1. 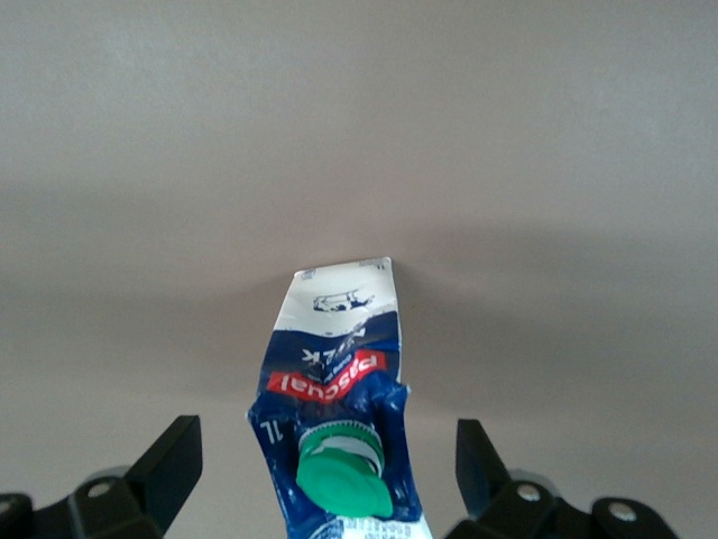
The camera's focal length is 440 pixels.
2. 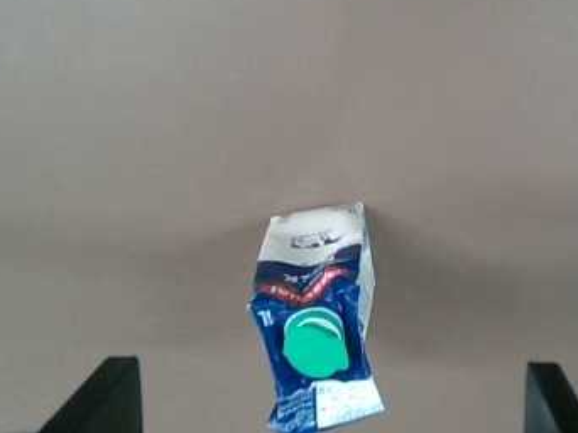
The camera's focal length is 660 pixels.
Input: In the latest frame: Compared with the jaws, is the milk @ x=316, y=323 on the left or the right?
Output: Easy: left.
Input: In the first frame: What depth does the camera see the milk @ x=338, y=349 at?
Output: 8in, roughly.
